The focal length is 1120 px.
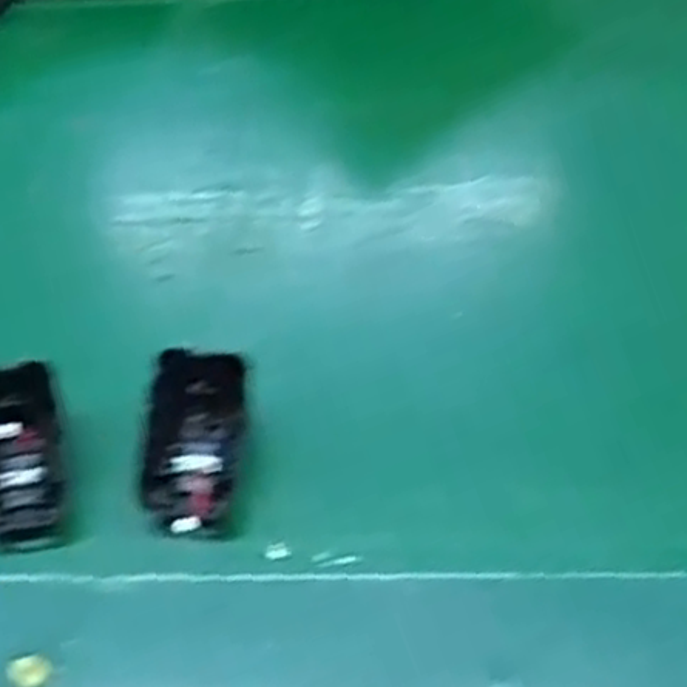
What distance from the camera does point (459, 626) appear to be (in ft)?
1.418

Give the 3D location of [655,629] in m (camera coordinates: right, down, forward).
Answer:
(0.116, 0.107, 0.429)

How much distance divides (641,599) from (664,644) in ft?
0.058

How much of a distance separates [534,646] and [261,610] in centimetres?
10.5

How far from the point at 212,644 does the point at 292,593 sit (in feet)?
0.120

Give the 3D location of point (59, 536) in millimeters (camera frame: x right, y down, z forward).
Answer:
(-120, 82, 469)

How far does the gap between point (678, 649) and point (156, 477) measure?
0.214 metres

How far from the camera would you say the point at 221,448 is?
0.473m

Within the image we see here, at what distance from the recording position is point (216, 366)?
46.7cm

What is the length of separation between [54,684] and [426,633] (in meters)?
0.143

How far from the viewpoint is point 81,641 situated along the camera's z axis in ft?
1.406

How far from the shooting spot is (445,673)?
425mm

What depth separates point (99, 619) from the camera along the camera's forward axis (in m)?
0.432

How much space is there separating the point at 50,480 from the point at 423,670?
17.6 cm

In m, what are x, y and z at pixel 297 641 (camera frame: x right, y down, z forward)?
(-0.018, 0.114, 0.431)

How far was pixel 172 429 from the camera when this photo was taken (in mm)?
470

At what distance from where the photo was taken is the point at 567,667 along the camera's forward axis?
42.5cm

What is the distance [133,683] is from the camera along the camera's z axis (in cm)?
42.2
